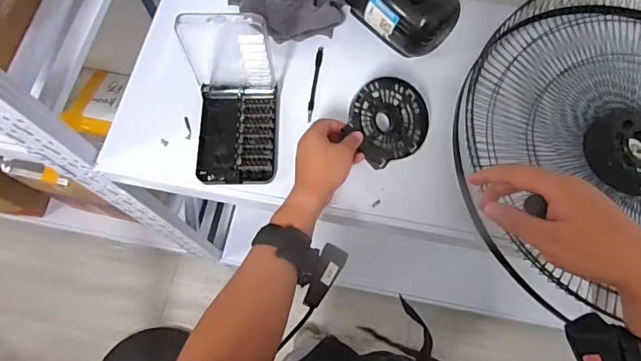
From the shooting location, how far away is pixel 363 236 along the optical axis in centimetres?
126.9

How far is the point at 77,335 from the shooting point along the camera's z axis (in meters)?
1.480

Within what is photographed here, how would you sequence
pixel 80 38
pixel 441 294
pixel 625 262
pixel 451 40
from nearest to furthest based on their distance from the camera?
pixel 625 262 < pixel 80 38 < pixel 451 40 < pixel 441 294

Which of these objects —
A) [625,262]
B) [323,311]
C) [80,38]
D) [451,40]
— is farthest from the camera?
[323,311]

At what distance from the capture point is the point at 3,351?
4.665 feet

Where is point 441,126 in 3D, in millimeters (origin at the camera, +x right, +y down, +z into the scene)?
(172, -78, 632)

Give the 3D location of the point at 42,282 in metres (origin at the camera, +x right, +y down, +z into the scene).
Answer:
(-0.944, 0.347, 1.503)

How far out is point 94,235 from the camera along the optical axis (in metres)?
1.484

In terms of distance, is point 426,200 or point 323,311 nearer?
point 426,200

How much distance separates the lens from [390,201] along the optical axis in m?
0.614

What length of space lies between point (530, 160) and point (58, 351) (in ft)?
5.116

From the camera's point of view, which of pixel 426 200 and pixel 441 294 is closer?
pixel 426 200

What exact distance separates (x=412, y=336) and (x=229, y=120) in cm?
102.3

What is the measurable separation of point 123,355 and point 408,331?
0.894 meters

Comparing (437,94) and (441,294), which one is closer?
(437,94)

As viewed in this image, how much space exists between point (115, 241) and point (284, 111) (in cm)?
111.2

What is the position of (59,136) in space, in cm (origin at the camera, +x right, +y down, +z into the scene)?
(-34.1, -5.8, 57.6)

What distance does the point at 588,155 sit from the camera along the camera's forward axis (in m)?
0.612

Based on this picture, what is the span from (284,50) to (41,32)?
34.1 cm

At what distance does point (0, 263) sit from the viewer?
144.9cm

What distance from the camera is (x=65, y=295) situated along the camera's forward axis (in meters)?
1.506

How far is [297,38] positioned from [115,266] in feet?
3.940

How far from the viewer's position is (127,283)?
5.020ft
